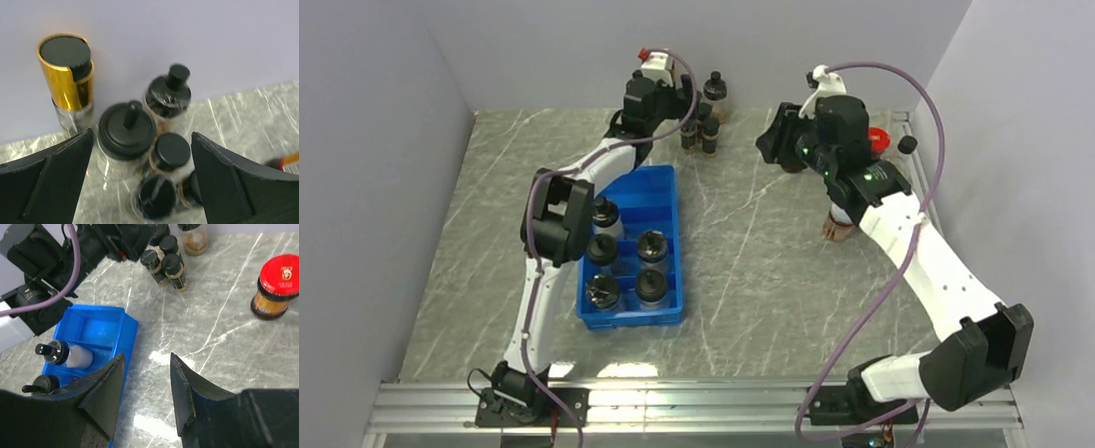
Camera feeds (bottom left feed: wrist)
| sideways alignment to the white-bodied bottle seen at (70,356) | 19.3 centimetres to the left |
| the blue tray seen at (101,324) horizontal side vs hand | left |
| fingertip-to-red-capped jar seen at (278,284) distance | 24.3 centimetres |
